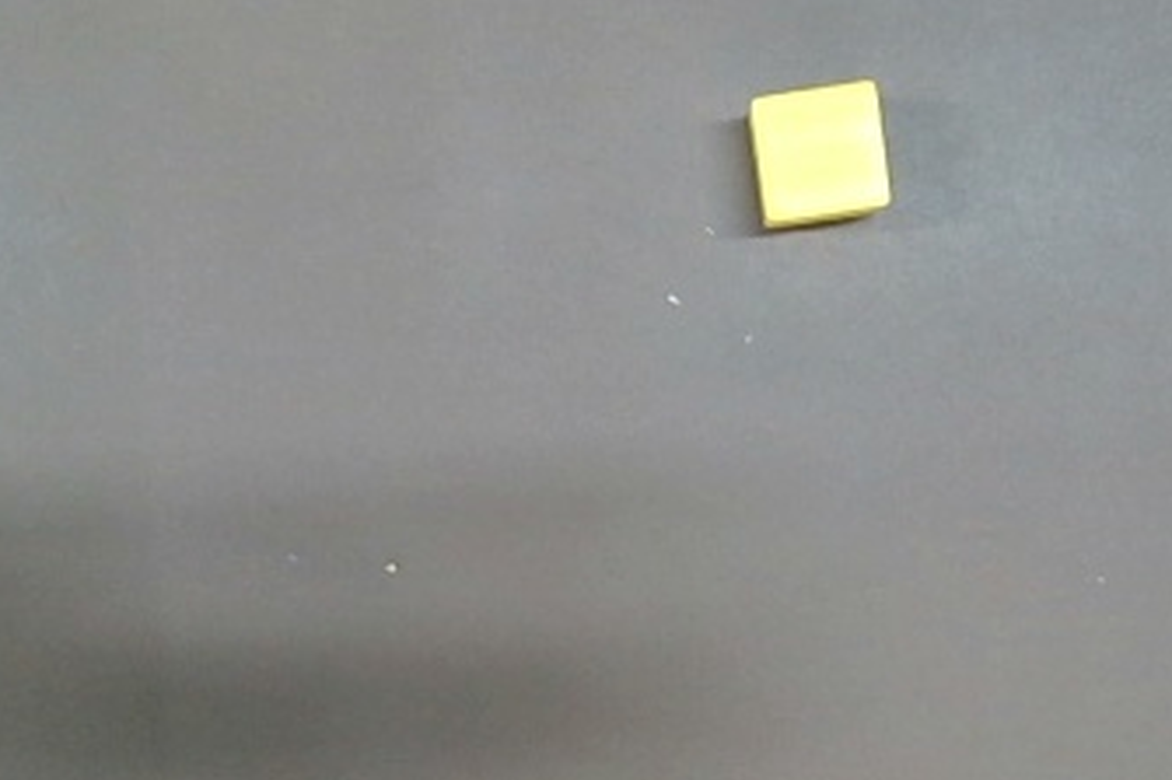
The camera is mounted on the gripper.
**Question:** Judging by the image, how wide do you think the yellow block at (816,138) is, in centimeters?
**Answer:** The real-world width of the yellow block at (816,138) is close to 4.9 cm.

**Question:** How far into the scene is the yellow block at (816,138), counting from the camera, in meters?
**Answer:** From where the picture was taken, the yellow block at (816,138) is about 0.535 m away.

